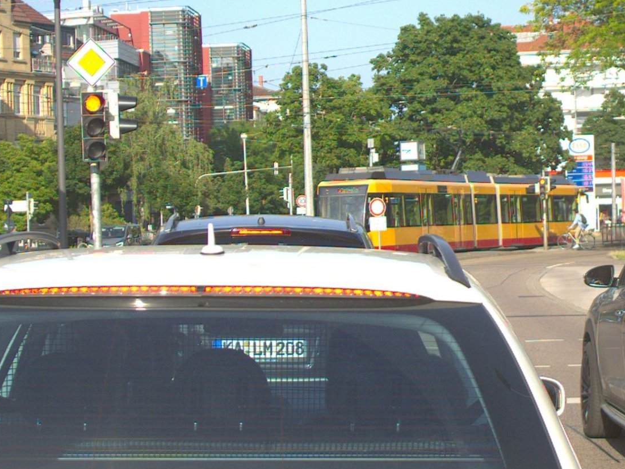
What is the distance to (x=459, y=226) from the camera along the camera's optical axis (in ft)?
252

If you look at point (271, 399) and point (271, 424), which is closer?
point (271, 399)

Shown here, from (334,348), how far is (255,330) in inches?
6.3

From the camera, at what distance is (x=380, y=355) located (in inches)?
143

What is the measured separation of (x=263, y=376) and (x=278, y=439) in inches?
4.5

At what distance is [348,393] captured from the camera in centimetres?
362

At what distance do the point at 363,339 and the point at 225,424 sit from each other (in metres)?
0.31

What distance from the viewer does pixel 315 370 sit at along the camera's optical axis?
352 centimetres

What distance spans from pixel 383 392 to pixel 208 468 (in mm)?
368

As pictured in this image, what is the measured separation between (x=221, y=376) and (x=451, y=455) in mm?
536

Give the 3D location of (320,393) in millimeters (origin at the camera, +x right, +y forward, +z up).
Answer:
(15, 3530, -286)

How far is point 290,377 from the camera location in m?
3.55

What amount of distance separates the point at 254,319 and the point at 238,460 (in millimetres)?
473

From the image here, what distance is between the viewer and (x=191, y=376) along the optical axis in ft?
11.5

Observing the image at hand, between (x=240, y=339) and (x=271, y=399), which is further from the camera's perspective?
(x=240, y=339)

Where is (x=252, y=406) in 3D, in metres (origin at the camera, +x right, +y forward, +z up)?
(-0.10, 3.29, -0.29)

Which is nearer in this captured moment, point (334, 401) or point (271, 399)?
point (271, 399)

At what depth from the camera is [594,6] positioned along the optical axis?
70799 millimetres

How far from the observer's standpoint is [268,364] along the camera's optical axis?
372 centimetres

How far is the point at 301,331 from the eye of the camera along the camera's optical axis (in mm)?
3650

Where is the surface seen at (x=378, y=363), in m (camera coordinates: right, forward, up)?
(0.12, 3.65, -0.24)
